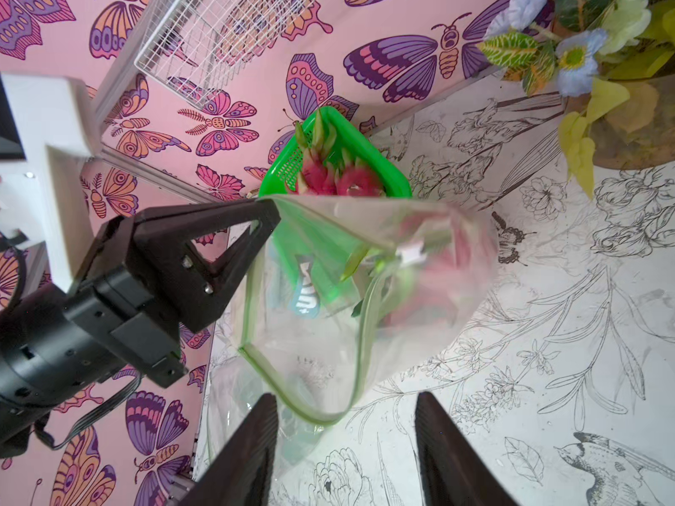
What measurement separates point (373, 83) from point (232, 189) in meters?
0.563

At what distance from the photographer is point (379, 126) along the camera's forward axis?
64.2 cm

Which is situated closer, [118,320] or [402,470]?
[118,320]

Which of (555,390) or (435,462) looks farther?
(555,390)

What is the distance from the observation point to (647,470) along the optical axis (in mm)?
277

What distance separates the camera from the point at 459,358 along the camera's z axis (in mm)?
409

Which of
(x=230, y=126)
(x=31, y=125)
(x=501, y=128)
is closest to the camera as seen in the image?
(x=31, y=125)

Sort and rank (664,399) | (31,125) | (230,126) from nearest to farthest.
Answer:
(31,125) < (664,399) < (230,126)

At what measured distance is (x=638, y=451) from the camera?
28.3 cm

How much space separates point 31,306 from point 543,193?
52.1 centimetres

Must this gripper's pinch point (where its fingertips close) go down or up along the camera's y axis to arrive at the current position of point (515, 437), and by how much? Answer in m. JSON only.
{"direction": "down", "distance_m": 0.163}

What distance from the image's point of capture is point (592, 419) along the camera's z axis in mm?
309

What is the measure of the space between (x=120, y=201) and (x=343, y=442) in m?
0.786

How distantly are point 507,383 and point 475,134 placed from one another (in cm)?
36.9

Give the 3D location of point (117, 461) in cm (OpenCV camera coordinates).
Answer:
(-51.1, 45.3, 68.2)

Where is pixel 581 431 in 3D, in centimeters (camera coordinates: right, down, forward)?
(27.3, 18.6, 31.2)

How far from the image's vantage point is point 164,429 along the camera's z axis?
2.516ft

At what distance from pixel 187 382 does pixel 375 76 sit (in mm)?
880

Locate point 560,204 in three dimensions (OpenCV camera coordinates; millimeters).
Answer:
(305, -62, 378)

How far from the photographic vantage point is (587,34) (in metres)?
0.228

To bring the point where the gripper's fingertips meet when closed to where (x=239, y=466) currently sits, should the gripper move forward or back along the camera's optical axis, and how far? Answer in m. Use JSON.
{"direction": "back", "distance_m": 0.028}

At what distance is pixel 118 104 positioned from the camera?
0.630 metres

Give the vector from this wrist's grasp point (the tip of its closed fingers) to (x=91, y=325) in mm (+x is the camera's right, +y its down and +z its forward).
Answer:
(-108, -20, 29)

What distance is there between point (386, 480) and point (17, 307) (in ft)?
1.539

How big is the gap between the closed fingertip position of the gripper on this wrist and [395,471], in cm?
42.4

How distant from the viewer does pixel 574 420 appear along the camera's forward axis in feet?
1.044
